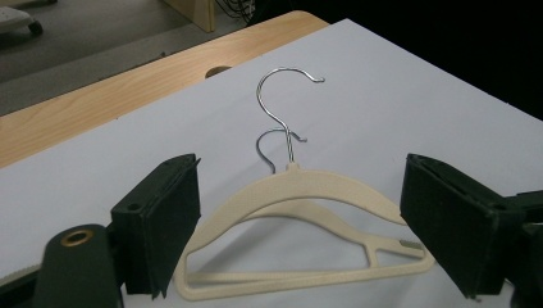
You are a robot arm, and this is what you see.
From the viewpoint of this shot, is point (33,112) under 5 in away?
No

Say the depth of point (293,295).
195 mm

